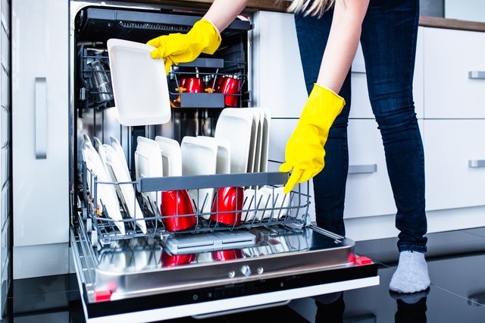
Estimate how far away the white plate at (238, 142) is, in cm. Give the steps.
Edge pixels: (238, 108), (231, 173)
Physical size ≈ 16.3 cm
Size in the image = √((238 - 231)² + (173 - 108)²) = 65 px
Focal length ≈ 500 px
Depth = focal length × physical size / size in the image = 500 × 16.3 / 65 = 125.4 cm
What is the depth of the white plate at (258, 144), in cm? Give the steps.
Edge pixels: (259, 110), (257, 171)
Physical size ≈ 15.0 cm
Size in the image = √((259 - 257)² + (171 - 110)²) = 61 px
Depth = focal length × physical size / size in the image = 500 × 15.0 / 61 = 123.0 cm
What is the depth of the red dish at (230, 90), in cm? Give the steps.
Edge pixels: (231, 77), (228, 107)
Physical size ≈ 8.7 cm
Size in the image = √((231 - 228)² + (107 - 77)²) = 30 px
Depth = focal length × physical size / size in the image = 500 × 8.7 / 30 = 145.0 cm
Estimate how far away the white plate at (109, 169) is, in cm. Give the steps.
Edge pixels: (94, 137), (122, 202)
Physical size ≈ 16.1 cm
Size in the image = √((122 - 94)² + (202 - 137)²) = 71 px
Depth = focal length × physical size / size in the image = 500 × 16.1 / 71 = 113.4 cm
